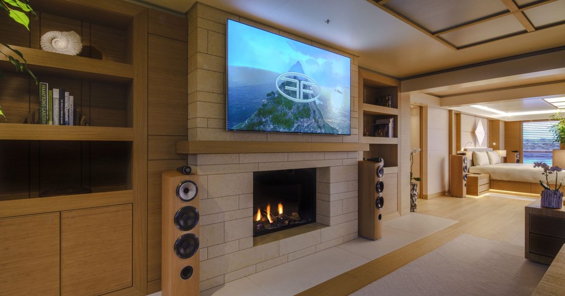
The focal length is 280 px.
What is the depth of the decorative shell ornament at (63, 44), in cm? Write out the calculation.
Edge pixels: (40, 43), (82, 44)
Actual size ~ 31.5 cm
Size in pixels = sqrt((82 - 40)**2 + (44 - 43)**2) = 42 px
Distance = focal length * actual size / size in pixels = 280 * 31.5 / 42 = 210.0 cm
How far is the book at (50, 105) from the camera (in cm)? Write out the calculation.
Edge pixels: (50, 89), (50, 124)
Actual size ~ 25.6 cm
Size in pixels = 124 - 89 = 35 px
Distance = focal length * actual size / size in pixels = 280 * 25.6 / 35 = 204.8 cm
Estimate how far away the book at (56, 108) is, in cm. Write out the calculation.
Edge pixels: (56, 88), (55, 124)
Actual size ~ 26.8 cm
Size in pixels = sqrt((56 - 55)**2 + (124 - 88)**2) = 36 px
Distance = focal length * actual size / size in pixels = 280 * 26.8 / 36 = 208.4 cm
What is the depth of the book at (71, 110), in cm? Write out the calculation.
Edge pixels: (71, 95), (71, 125)
Actual size ~ 22.9 cm
Size in pixels = 125 - 95 = 30 px
Distance = focal length * actual size / size in pixels = 280 * 22.9 / 30 = 213.7 cm
